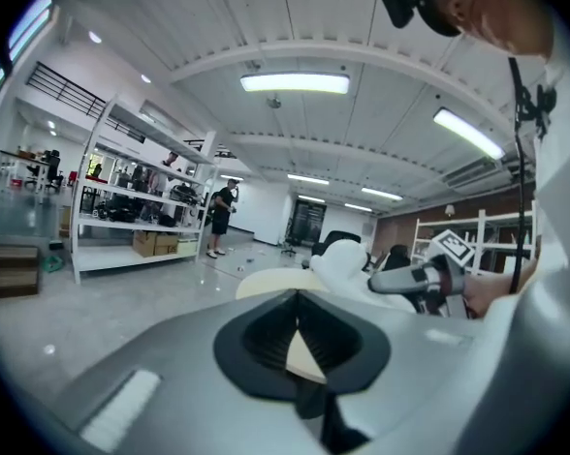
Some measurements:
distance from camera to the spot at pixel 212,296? Around 1.61 m.
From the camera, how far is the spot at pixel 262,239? Around 5.32 m.
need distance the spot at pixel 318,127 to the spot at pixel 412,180 Around 2.76 m.
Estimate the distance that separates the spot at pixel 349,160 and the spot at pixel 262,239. Around 3.86 m.
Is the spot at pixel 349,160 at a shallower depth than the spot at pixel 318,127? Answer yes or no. No.
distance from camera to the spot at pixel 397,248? Around 1.43 m.
